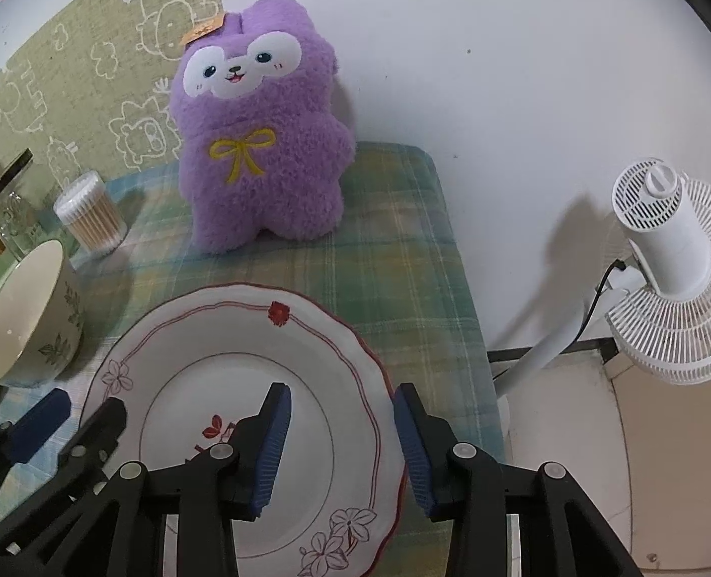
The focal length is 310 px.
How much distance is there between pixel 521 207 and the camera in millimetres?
397

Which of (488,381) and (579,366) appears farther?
(579,366)

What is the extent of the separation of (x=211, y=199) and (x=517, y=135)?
1.107 feet

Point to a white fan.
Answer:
[670, 271]

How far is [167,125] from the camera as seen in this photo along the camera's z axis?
268 millimetres

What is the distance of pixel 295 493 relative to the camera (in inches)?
4.80

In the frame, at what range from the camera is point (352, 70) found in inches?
9.86

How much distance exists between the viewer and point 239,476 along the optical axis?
0.062 meters

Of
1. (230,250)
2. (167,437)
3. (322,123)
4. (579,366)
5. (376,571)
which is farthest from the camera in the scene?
(579,366)

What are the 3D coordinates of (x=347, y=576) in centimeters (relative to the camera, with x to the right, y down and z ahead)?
(-0.1, 10.9, 8.0)

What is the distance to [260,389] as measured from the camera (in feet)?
0.502

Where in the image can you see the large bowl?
(24, 321)

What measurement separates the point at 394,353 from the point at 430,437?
9.2 centimetres

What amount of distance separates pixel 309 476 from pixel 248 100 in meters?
0.221

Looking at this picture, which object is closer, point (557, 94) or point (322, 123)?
point (322, 123)

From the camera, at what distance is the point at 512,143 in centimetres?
31.5

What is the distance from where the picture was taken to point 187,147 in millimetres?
182

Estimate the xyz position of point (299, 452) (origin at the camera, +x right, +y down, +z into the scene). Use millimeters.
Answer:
(-27, 79, 133)

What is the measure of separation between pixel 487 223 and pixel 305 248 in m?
0.317
